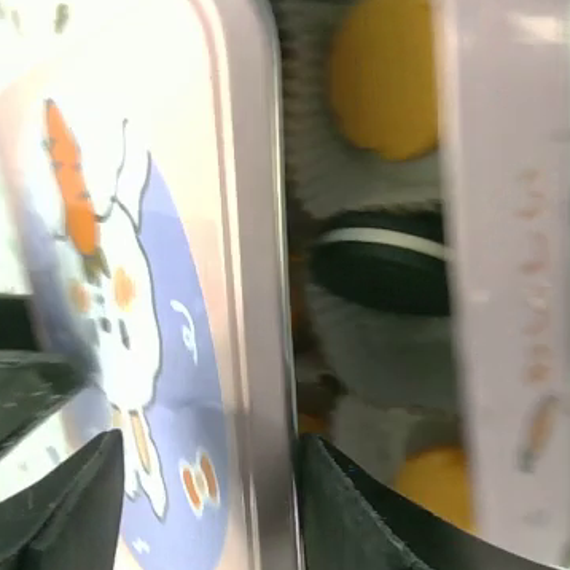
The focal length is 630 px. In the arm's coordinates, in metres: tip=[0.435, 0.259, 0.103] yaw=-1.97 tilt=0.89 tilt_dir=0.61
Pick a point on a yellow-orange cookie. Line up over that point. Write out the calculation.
Yellow-orange cookie: at (381, 53)
Going straight down, the gripper lands at: (218, 442)
Error right in the picture ≈ -0.007 m, ignoring height (the point only appears right of the landing spot because of the viewpoint)
Error up in the picture ≈ 0.085 m
Picture right, in the arm's axes = (cos(yaw), sin(yaw)) = (cos(-1.97), sin(-1.97)) = (-0.389, -0.921)
Picture up, in the arm's axes = (-sin(yaw), cos(yaw)) = (0.921, -0.389)
Move = error right · picture right + error up · picture up = -0.007 · (-0.389, -0.921) + 0.085 · (0.921, -0.389) = (0.081, -0.027) m
New position = tip + move = (0.435, 0.259) + (0.081, -0.027) = (0.516, 0.232) m
Length of the move = √(0.081² + (-0.027)²) = 0.085 m
Lined up before moving (within 0.02 m)? 0.085 ≥ 0.02, so no
